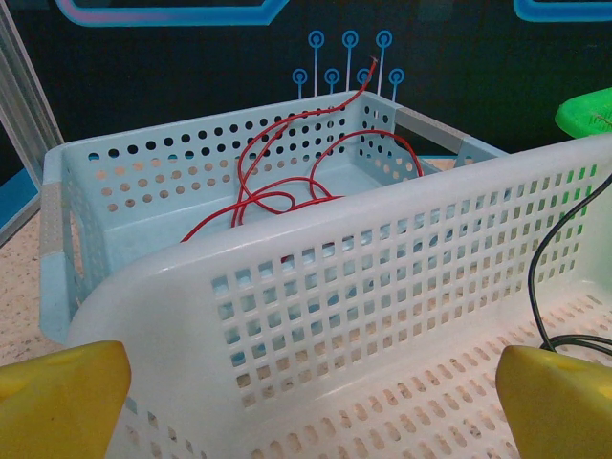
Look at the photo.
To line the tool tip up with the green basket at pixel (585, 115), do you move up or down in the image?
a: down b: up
b
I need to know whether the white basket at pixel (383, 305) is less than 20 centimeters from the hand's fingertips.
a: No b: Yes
b
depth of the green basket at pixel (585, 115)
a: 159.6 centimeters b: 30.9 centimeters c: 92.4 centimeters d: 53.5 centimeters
b
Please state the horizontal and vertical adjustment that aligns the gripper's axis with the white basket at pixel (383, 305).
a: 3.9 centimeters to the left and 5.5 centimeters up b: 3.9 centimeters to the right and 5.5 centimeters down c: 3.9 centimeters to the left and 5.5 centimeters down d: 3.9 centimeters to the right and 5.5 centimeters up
b
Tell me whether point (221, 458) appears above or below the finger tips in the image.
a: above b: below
b
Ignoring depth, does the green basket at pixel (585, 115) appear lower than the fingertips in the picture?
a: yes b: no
b
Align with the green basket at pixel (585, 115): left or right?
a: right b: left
a
